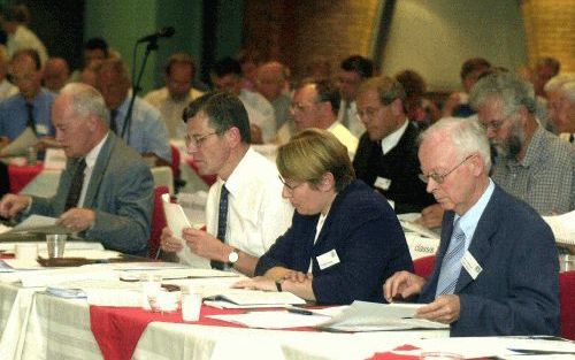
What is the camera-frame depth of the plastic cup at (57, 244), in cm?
712.8
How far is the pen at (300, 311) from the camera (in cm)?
555.0
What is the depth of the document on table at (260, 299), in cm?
584.1
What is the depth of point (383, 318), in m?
5.119
